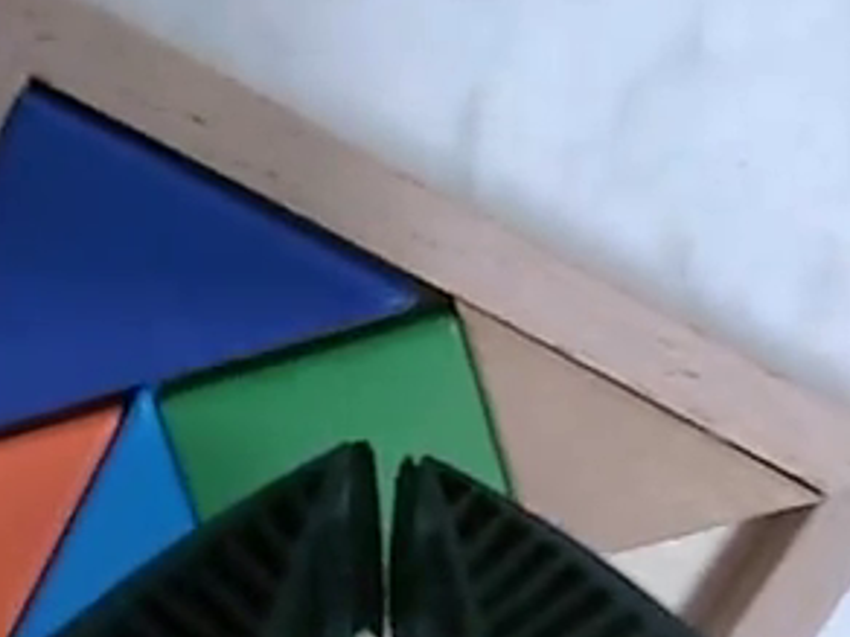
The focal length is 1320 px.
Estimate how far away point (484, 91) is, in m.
0.157
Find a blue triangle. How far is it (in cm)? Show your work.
Position in the image: (106, 269)
Edge pixels: (53, 97), (138, 384)
Size in pixels = sqrt((138 - 53)^2 + (384 - 97)^2) = 299 px
Physical size ≈ 3.6 cm
Distance = focal length * physical size / size in pixels = 1320 * 3.6 / 299 = 15.9 cm
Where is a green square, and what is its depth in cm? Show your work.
Position in the image: (397, 385)
Edge pixels: (188, 483), (482, 397)
Size in pixels = sqrt((482 - 188)^2 + (483 - 397)^2) = 306 px
Physical size ≈ 3.8 cm
Distance = focal length * physical size / size in pixels = 1320 * 3.8 / 306 = 16.4 cm
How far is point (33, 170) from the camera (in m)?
0.156
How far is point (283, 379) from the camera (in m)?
0.163
